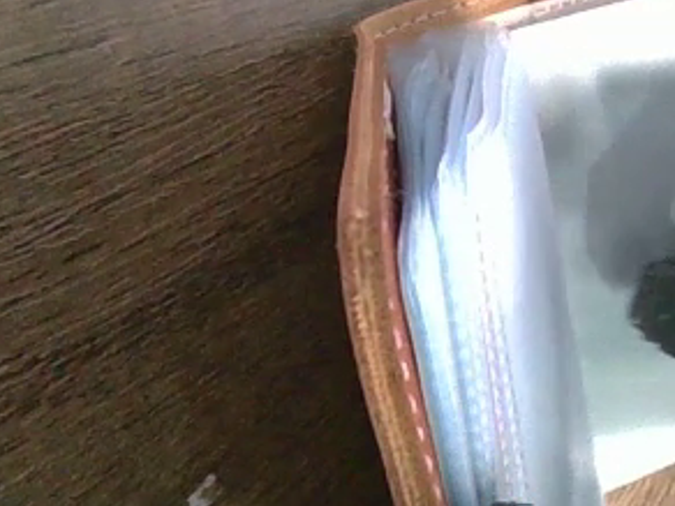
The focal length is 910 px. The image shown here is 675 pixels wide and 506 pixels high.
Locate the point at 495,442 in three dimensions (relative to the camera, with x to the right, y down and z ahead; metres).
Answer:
(0.016, 0.020, 0.093)

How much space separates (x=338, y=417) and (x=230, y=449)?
20 mm

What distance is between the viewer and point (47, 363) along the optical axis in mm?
95

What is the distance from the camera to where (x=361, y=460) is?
0.135 metres

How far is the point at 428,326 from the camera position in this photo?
9.0 cm

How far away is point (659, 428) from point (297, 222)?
96 mm

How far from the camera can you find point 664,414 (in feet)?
0.568

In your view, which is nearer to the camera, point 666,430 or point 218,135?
point 218,135

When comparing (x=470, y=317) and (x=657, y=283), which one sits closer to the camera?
(x=470, y=317)

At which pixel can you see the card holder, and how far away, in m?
(394, 280), 0.088 m

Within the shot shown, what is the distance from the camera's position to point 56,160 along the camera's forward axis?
9.4 cm

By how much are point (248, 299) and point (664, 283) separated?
0.237 feet

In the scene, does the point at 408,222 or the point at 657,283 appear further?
the point at 657,283

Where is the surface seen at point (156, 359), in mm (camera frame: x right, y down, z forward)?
(-20, 12, 105)

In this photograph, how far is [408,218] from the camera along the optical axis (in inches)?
3.56

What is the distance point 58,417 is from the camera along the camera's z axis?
0.097 m

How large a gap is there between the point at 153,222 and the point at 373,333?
1.22 inches

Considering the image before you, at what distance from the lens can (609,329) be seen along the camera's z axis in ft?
0.514
